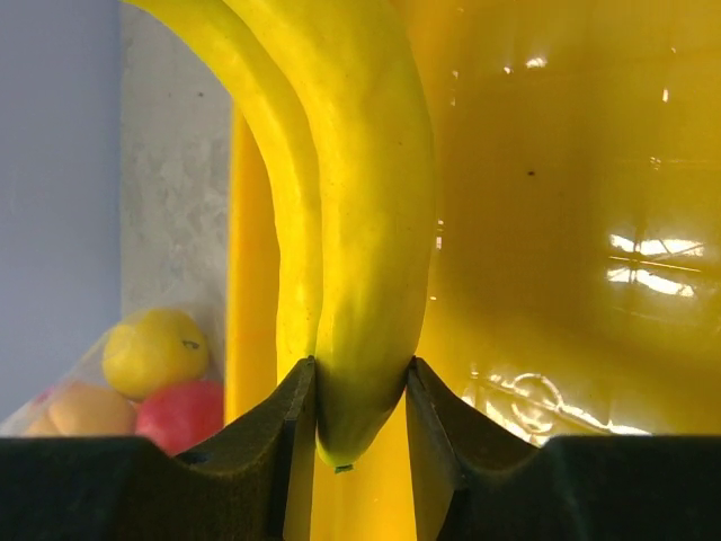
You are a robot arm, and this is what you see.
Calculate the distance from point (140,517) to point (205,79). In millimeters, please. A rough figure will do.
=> 414 mm
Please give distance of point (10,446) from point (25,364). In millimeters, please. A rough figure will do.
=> 765 mm
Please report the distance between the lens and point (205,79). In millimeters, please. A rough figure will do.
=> 395 mm
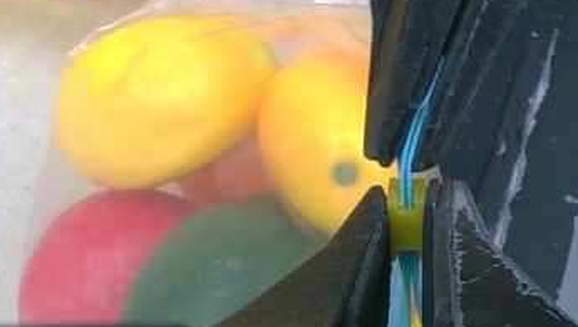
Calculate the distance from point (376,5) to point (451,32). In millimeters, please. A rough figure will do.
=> 26 mm
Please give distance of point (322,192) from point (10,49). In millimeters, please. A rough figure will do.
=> 282 mm
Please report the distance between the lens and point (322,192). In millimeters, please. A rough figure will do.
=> 207 mm
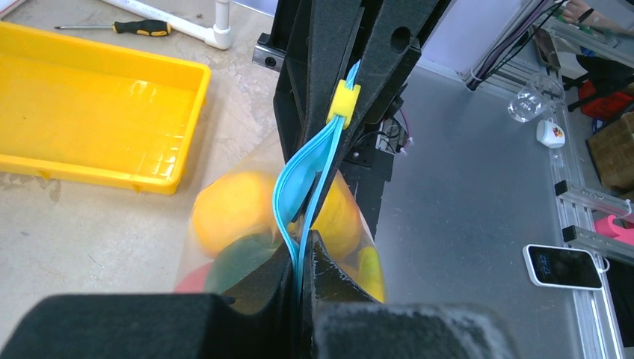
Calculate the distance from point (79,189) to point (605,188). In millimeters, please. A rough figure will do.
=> 2696 mm
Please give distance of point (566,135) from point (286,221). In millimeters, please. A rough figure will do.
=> 944 mm
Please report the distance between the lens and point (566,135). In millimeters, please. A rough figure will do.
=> 806 mm
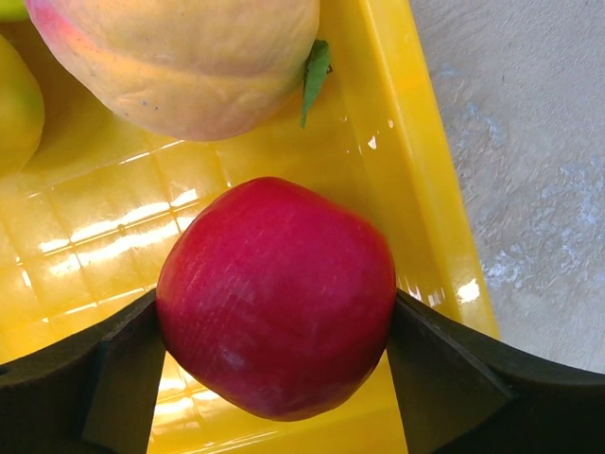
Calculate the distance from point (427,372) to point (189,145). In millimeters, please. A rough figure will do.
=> 124 mm
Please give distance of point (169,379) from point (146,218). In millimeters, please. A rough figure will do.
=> 78 mm
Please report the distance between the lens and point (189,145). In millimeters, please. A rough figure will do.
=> 170 mm
